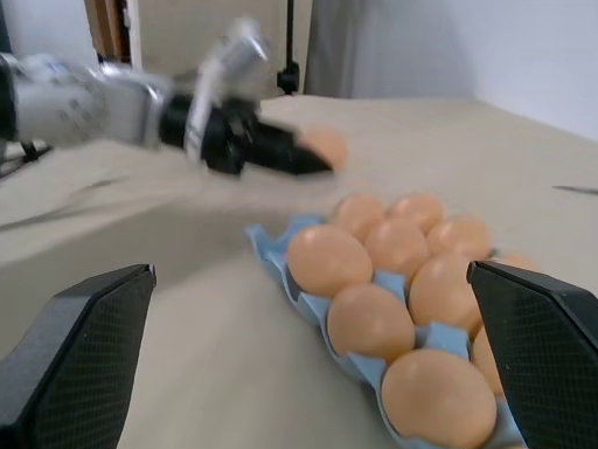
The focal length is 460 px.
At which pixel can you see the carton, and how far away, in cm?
(276, 255), 27.9 cm

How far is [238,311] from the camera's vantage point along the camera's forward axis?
27.9 cm

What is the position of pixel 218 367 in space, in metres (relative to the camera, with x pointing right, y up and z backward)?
(-0.041, -0.074, -0.236)

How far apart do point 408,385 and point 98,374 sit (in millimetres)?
141

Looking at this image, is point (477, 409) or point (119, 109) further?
point (119, 109)

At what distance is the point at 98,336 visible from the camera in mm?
71

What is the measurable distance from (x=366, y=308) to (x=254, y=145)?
0.559 feet

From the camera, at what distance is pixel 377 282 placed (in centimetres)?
25.8

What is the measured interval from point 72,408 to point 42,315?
0.052 feet

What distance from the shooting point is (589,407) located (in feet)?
0.211

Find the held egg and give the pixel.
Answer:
[327, 144]

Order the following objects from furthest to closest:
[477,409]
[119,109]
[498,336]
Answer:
1. [119,109]
2. [477,409]
3. [498,336]

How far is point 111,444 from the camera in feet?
0.245

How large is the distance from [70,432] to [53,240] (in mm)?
311

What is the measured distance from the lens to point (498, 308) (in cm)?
9.2

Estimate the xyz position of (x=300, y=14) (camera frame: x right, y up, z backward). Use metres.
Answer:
(0.004, 0.510, -1.140)

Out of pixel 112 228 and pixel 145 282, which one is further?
pixel 112 228

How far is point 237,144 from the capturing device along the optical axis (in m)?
0.339

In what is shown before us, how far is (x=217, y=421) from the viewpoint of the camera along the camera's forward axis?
0.678ft
